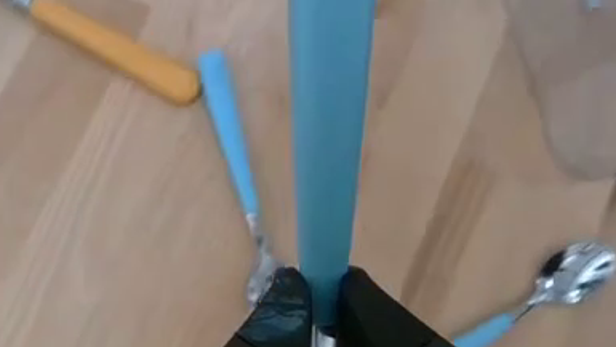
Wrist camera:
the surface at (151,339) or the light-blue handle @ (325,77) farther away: the surface at (151,339)
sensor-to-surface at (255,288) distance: 26.1 centimeters
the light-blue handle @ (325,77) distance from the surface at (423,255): 21.3 centimeters
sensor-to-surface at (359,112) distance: 9.2 centimeters
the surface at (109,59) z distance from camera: 26.9 centimeters
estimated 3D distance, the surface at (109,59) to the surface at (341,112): 21.6 centimeters
